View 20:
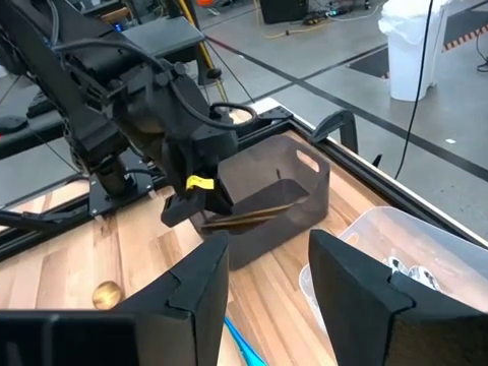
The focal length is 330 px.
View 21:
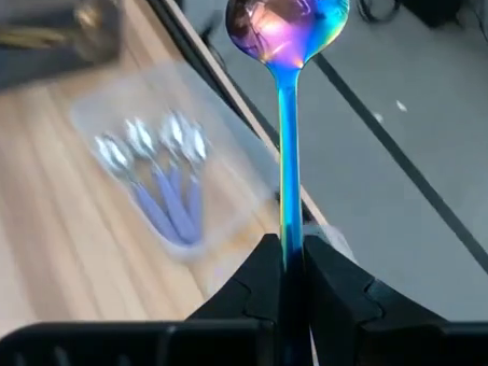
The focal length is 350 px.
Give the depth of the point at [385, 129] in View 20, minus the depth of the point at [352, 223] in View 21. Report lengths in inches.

26.5 inches

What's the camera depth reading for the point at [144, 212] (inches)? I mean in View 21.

15.5 inches

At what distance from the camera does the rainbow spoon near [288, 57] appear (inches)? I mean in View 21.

4.6 inches

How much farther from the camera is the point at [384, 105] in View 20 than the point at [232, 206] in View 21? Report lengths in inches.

74.6 inches

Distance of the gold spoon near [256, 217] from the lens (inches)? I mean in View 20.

19.2 inches

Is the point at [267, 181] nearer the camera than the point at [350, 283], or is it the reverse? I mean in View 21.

the point at [350, 283]

